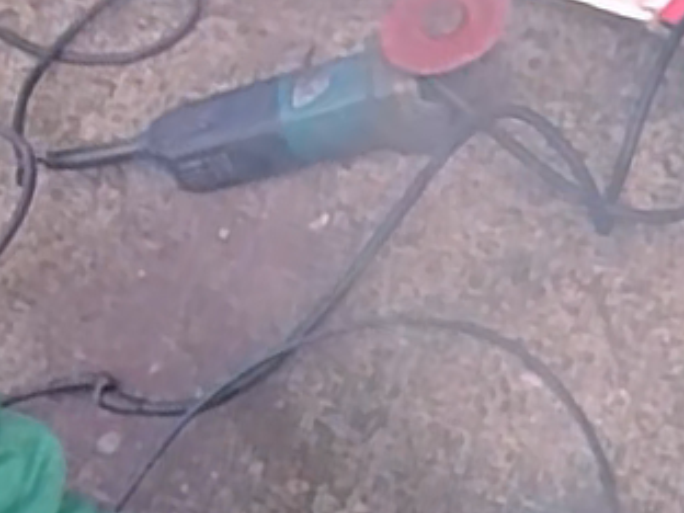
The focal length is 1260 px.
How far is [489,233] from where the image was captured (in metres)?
0.842

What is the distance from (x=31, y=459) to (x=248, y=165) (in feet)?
1.797

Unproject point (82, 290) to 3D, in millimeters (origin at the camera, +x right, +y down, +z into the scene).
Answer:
(-190, 26, 933)

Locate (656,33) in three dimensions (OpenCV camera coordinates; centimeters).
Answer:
(21.9, -15.3, 88.3)

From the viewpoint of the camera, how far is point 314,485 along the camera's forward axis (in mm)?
783

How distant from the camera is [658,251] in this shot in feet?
2.594

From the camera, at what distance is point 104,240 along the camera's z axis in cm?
95.9

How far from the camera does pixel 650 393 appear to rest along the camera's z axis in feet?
2.451

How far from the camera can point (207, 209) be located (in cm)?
93.4

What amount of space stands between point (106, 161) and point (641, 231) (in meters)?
0.405

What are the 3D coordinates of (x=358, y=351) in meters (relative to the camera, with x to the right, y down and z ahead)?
(0.011, 0.063, 0.823)

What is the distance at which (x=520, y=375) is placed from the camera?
77.9 centimetres

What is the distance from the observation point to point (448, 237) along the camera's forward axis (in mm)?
852

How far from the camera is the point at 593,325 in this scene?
2.570 feet

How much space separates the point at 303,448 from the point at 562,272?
201 mm
